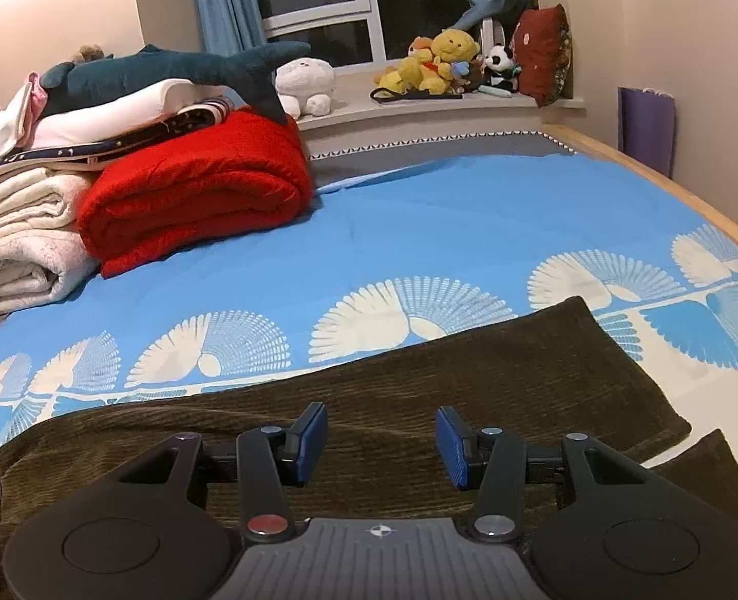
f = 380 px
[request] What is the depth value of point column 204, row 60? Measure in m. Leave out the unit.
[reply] 0.769
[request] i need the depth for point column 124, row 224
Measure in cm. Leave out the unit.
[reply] 75.1
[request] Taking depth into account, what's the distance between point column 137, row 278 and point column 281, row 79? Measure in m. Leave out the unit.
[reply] 0.809
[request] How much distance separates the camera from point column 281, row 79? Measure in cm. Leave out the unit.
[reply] 112.8
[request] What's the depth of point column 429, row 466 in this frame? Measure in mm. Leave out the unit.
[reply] 331
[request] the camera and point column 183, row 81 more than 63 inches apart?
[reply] No.
